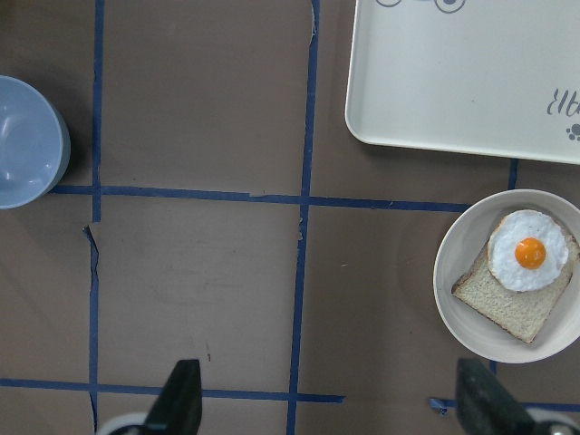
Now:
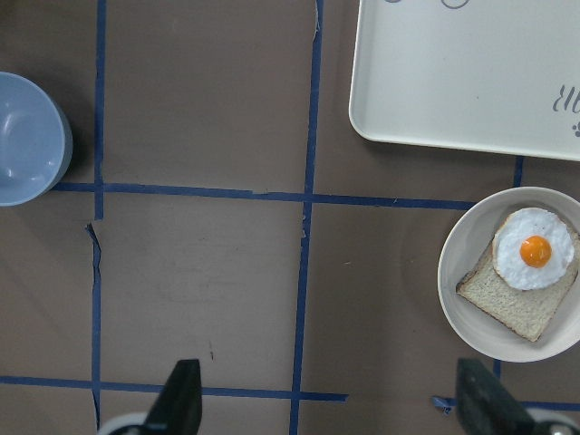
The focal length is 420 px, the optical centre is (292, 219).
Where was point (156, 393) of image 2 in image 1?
[154, 395]
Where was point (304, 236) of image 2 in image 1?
[300, 238]
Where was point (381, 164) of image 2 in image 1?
[378, 167]
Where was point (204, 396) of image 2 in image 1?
[203, 397]
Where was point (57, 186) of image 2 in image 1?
[55, 188]
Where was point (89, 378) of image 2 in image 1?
[86, 380]
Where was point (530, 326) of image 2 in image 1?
[525, 327]
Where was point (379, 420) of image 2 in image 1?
[375, 422]
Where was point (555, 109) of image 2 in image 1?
[549, 112]
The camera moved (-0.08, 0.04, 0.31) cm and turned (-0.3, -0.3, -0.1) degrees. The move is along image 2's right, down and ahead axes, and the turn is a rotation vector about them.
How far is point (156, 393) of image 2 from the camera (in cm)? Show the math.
In image 1: (154, 395)
Lens distortion: small
With the camera's turn undone = (154, 395) rotated by (0.3, 0.3, 0.1) degrees = (156, 392)
Disparity in y = 392 - 393 = -1 px, too small to triangulate
Depth ≈ 50.5 cm
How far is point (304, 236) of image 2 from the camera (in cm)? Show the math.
In image 1: (300, 238)
Lens distortion: small
With the camera's turn undone = (300, 238) rotated by (0.3, 0.3, 0.1) degrees = (302, 236)
Disparity in x = 302 - 304 = -2 px, too small to triangulate
Depth ≈ 48.8 cm
